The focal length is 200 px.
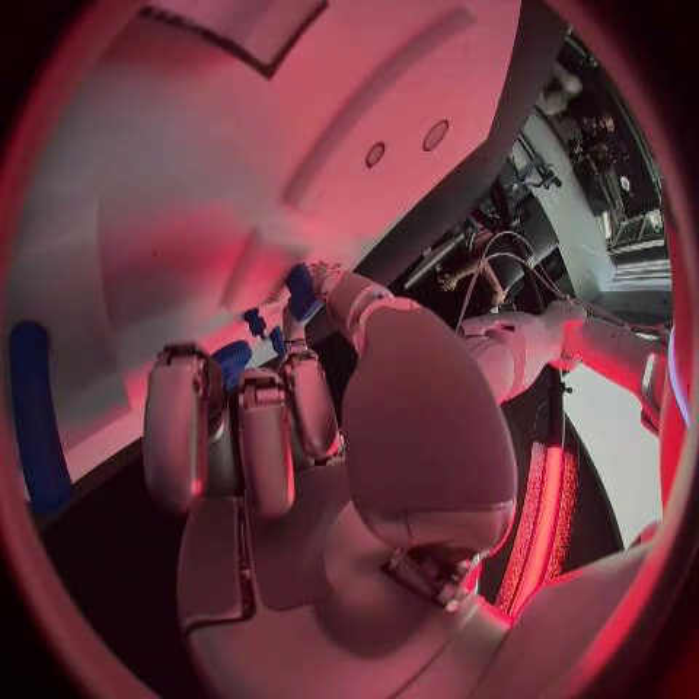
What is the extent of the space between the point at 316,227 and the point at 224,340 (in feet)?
0.344

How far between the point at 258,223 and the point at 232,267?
0.025m

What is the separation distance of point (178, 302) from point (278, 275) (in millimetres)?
65

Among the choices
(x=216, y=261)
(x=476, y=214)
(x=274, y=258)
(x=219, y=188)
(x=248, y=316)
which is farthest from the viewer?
(x=476, y=214)

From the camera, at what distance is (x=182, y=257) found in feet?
0.202

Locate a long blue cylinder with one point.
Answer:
(35,409)

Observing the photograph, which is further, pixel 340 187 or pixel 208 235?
pixel 340 187

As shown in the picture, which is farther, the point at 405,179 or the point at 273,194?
the point at 405,179

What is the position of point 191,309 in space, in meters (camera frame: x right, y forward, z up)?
(-0.083, 0.088, 0.017)

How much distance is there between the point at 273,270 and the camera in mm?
115

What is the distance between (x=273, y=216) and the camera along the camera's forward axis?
81 mm

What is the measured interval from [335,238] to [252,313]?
0.254 feet

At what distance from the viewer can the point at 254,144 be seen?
49 millimetres

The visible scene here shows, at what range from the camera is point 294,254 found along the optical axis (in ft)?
0.379

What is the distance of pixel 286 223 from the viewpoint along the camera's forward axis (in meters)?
0.090

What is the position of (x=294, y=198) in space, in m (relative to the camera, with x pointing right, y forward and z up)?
(-0.022, 0.079, 0.055)

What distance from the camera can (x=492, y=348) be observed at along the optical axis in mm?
195

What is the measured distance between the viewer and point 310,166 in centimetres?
7.0
